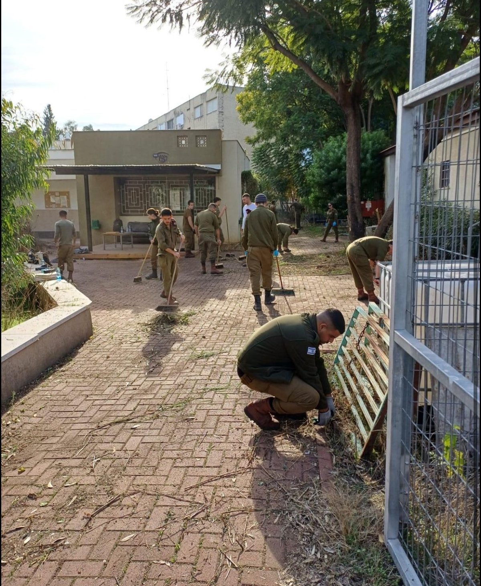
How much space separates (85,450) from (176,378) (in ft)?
5.56

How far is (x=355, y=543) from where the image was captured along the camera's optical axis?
9.99 ft

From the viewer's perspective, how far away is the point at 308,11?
42.9ft

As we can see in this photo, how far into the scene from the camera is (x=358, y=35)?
12852 millimetres

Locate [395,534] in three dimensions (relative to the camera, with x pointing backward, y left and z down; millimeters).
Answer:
(-2918, -883, 1378)

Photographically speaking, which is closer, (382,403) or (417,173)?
(417,173)

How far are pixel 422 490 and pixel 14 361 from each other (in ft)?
13.6

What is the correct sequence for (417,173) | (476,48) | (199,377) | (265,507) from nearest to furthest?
1. (417,173)
2. (265,507)
3. (199,377)
4. (476,48)

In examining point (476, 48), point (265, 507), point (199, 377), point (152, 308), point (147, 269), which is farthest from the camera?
point (147, 269)

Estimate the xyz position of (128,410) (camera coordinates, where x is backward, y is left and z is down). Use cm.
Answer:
(-499, 110, 115)

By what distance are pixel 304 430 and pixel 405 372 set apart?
6.41 feet

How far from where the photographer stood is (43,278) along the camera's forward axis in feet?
34.1

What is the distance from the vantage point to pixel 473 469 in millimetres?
2305

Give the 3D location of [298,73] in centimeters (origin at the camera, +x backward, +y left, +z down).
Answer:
(-2667, -305, -1145)

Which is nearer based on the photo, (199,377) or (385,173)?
(199,377)

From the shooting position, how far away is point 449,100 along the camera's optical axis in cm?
240

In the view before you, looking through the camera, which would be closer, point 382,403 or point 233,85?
point 382,403

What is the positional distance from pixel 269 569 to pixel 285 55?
51.3ft

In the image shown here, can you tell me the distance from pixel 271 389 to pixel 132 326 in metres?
4.45

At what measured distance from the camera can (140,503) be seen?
3.50 meters

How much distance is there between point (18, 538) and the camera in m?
3.20

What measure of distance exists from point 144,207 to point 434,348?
19.0m

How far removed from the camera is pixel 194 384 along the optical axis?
560cm
